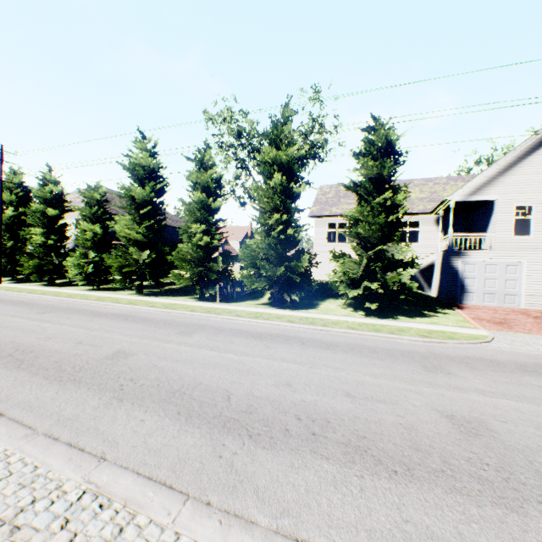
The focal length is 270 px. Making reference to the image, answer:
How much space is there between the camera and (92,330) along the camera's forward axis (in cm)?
984

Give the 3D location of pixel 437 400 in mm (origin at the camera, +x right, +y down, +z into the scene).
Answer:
(3353, 2620, 5461)

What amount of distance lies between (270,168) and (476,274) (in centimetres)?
1476

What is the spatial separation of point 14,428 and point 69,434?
89 centimetres

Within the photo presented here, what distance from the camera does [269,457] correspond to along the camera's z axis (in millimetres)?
3664

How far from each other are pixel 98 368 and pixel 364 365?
263 inches

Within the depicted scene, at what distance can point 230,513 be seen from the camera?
2.82 meters

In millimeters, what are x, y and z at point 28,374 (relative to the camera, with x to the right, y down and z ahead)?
(-5344, 2285, 5969)

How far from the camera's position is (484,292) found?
17.2 metres

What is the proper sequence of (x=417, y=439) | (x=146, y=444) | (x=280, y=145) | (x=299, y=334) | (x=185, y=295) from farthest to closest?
(x=185, y=295) → (x=280, y=145) → (x=299, y=334) → (x=417, y=439) → (x=146, y=444)

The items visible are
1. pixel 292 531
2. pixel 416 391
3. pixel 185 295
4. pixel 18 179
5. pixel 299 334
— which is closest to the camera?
pixel 292 531

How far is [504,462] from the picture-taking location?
3766 mm

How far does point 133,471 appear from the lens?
3.34 m

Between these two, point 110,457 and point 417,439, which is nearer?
point 110,457

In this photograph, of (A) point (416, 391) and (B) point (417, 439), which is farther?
(A) point (416, 391)

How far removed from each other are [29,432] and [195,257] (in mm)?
14539

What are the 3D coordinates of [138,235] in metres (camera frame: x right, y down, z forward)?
(-9.87, -2.68, 20.17)

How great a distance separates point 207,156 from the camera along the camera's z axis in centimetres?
1833

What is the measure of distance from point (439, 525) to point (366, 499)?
2.33 ft

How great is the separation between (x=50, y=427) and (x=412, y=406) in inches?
243

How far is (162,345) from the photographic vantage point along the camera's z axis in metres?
8.38

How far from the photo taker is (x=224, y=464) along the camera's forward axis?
3510mm

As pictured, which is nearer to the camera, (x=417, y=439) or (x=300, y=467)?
(x=300, y=467)
